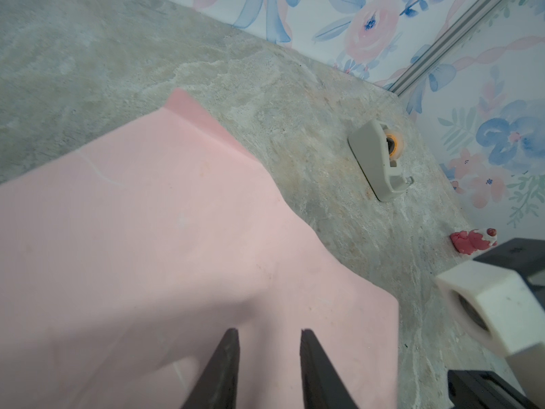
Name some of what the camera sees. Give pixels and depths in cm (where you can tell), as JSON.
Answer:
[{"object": "grey tape dispenser", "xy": [377, 159], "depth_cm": 35.8}, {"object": "paper", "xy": [162, 230]}]

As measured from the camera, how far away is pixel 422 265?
34.9cm

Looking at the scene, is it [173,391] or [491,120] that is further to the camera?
[491,120]

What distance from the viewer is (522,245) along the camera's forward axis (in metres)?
0.109

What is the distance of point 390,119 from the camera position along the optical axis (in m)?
0.559

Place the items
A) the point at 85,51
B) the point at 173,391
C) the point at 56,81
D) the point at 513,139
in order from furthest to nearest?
the point at 513,139 → the point at 85,51 → the point at 56,81 → the point at 173,391

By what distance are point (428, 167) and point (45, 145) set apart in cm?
65.9

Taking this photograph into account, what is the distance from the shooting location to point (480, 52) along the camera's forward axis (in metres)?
0.568

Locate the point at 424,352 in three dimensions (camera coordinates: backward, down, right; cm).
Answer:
(-26.8, 16.4, 18.0)

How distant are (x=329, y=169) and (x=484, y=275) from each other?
24.0cm

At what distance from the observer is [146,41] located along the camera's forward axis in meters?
0.255

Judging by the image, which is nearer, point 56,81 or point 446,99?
point 56,81

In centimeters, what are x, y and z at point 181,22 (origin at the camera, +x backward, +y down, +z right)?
(-30.1, -22.0, -11.8)

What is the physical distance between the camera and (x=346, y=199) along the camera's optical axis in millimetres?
321

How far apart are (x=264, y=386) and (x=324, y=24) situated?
0.552m

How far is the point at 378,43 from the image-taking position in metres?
0.549

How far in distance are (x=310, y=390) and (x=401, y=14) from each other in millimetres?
674

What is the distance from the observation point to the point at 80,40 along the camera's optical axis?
0.213m
